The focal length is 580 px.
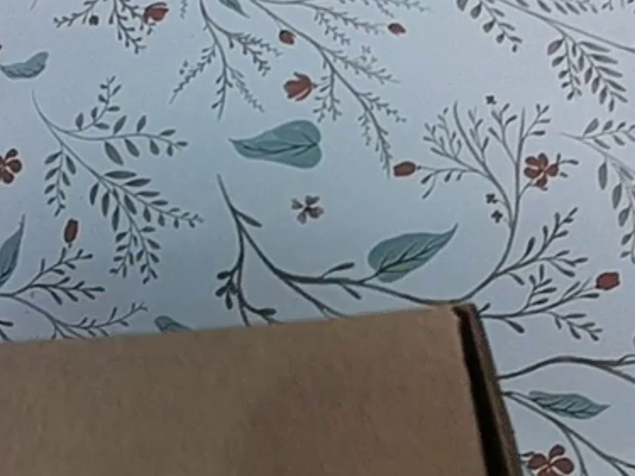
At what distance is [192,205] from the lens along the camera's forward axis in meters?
0.210

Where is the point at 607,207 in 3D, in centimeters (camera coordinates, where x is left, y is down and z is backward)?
(-10.7, -1.1, -19.7)

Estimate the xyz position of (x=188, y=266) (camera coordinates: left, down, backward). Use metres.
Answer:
(0.046, 0.010, -0.204)

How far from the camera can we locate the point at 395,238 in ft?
0.658

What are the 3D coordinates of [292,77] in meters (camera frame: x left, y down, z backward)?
(0.010, -0.063, -0.220)

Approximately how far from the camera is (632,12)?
217 millimetres

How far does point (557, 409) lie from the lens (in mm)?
181

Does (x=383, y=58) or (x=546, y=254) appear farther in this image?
(x=383, y=58)

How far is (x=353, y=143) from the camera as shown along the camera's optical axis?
0.211 metres

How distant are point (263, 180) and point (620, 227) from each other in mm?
134

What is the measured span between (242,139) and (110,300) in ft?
0.256

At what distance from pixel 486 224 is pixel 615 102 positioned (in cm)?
7.8

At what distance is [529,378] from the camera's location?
184 millimetres

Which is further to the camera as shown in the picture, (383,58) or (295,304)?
(383,58)

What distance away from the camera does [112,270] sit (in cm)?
20.7

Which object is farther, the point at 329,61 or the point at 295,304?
the point at 329,61

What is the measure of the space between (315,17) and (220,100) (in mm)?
53

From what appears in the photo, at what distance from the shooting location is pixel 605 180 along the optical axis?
0.199m

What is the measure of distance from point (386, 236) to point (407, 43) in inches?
3.15

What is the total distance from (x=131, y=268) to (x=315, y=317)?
0.231ft

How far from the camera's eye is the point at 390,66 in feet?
0.714
